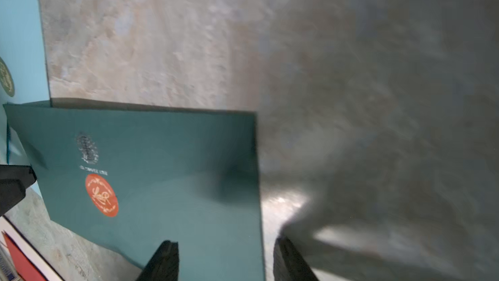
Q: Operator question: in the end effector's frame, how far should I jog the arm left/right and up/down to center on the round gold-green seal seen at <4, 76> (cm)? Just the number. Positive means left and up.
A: (+16.9, +4.0)
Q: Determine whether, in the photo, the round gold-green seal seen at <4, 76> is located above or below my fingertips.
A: above
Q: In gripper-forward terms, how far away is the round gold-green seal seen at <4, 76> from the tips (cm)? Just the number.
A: 10.6
